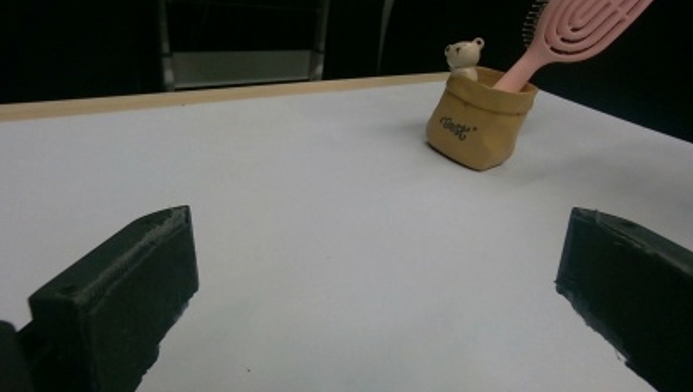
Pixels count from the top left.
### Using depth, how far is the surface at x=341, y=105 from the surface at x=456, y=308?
Roughly 309 mm.

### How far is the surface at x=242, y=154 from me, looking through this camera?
Roughly 313 mm.

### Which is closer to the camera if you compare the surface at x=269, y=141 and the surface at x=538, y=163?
The surface at x=269, y=141.

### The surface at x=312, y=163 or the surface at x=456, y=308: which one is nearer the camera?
The surface at x=456, y=308.

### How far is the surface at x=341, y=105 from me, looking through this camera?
Roughly 452 mm.

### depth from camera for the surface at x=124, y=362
Roughly 61 mm.

